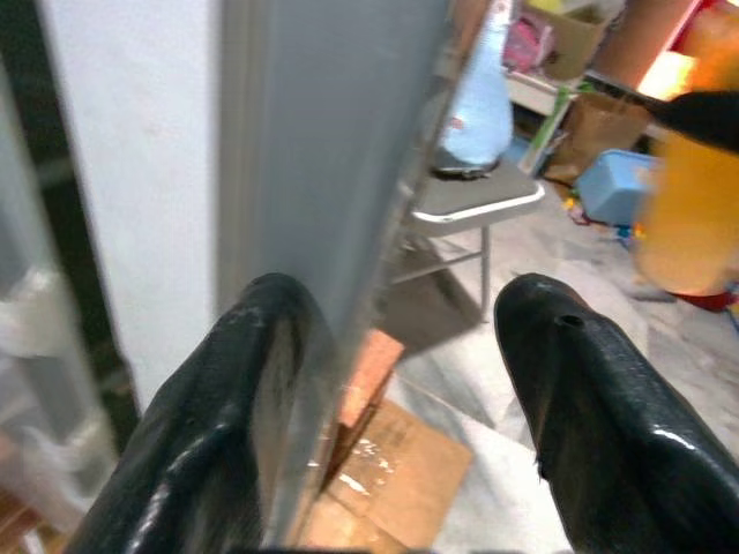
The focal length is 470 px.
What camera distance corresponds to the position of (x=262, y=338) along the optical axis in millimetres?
72

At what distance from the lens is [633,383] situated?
6.2cm

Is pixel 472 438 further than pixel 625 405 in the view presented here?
Yes

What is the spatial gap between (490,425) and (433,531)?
271mm

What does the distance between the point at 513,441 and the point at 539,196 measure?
0.528 metres

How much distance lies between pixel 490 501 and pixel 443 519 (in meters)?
0.109

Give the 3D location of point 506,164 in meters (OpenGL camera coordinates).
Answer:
(0.294, 0.248, -1.008)

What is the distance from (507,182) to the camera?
968 millimetres

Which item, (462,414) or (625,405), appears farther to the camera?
(462,414)

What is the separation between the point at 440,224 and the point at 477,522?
563mm

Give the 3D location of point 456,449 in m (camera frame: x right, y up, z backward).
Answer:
(0.178, -0.352, -0.963)

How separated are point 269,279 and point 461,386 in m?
1.049

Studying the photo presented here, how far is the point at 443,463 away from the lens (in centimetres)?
93.5

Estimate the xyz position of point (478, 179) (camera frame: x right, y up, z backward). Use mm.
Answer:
(218, 200, -941)

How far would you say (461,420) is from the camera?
1.017m

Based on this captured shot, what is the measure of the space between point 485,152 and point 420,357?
19.29 inches

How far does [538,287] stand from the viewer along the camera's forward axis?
9.8 cm

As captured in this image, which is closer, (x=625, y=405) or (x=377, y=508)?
(x=625, y=405)

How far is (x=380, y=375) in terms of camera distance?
0.823m

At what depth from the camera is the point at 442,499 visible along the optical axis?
2.910 ft

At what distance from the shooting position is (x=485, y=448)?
986mm
